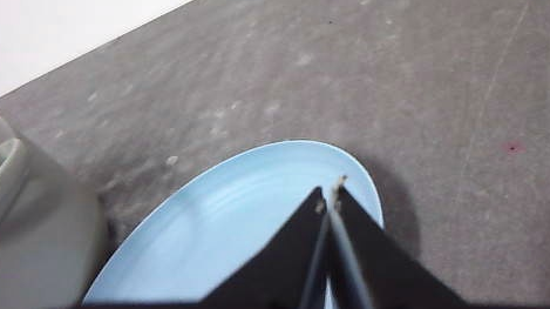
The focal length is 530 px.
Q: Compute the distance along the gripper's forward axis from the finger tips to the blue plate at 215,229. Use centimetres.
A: 18.1cm
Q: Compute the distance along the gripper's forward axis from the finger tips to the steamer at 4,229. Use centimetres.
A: 12.2cm
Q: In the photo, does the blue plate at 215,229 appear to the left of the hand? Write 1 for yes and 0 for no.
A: 1
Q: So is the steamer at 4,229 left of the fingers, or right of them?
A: left
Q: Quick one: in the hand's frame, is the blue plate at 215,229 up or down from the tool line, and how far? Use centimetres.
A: 13.6cm down
